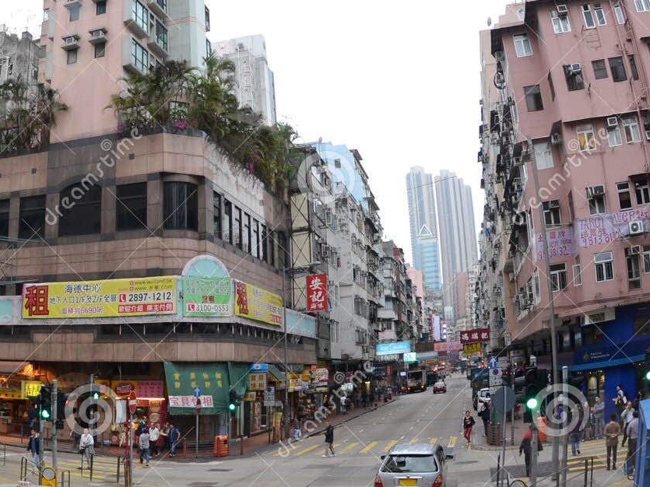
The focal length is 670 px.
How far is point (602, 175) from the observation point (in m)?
39.7

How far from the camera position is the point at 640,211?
3820 centimetres

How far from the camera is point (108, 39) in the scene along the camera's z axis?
42.2 m

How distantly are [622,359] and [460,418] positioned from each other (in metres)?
13.0

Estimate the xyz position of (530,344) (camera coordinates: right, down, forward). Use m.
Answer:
(14.93, 7.65, 52.85)

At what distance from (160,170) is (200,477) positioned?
1708 centimetres

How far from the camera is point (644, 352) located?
1511 inches

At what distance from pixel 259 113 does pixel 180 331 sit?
62.7ft

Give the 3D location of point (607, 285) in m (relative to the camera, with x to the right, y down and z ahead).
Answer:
(14.57, 2.37, 38.51)

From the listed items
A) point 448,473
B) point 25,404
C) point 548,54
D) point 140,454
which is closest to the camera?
point 448,473

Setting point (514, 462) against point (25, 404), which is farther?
point (25, 404)

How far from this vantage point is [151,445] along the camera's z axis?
102 ft

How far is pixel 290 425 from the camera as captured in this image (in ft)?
143

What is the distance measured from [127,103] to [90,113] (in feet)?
13.8

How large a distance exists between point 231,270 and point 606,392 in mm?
21761

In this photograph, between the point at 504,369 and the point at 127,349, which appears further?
the point at 504,369

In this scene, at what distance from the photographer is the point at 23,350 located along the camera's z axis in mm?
34651

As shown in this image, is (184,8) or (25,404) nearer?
(25,404)

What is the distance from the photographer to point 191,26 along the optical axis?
5241cm

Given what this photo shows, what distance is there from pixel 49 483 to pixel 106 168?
20.2 meters

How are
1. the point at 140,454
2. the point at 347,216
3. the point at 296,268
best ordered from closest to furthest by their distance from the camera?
the point at 140,454 → the point at 296,268 → the point at 347,216

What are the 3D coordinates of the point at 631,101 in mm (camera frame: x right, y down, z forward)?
(15959, -7356, 40278)

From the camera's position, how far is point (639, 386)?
119 ft
